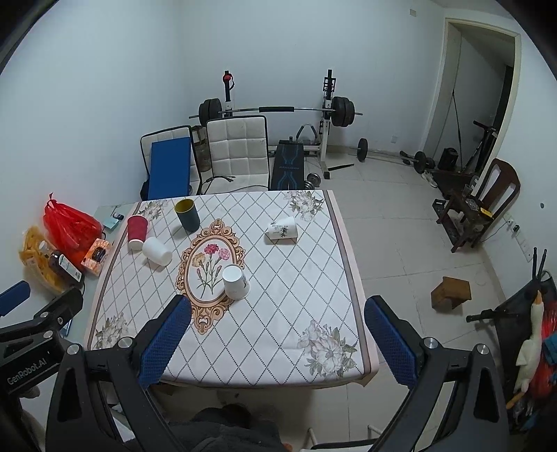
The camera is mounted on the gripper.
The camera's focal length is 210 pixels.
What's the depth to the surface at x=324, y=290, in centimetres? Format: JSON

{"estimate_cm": 57}

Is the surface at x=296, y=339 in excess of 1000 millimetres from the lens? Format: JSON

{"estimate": false}

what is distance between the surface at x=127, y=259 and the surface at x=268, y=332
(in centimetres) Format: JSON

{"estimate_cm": 56}

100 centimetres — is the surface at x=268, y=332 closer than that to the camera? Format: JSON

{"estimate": true}

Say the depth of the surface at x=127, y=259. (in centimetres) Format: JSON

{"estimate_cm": 64}

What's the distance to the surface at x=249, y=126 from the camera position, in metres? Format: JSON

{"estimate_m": 1.23}

